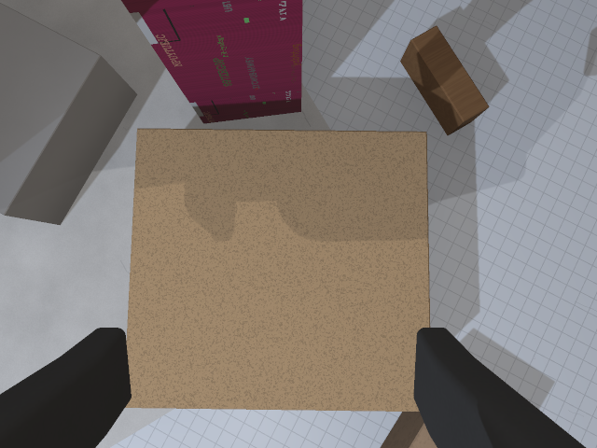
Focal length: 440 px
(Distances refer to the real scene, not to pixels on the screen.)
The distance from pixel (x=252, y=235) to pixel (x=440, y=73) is 161mm.
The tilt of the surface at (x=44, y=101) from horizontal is 0°.
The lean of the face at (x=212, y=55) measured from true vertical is 0°.
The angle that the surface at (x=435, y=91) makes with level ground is 90°.
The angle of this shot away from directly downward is 6°.
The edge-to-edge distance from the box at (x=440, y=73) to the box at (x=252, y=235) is 34mm.
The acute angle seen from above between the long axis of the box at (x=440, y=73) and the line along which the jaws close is 60°.
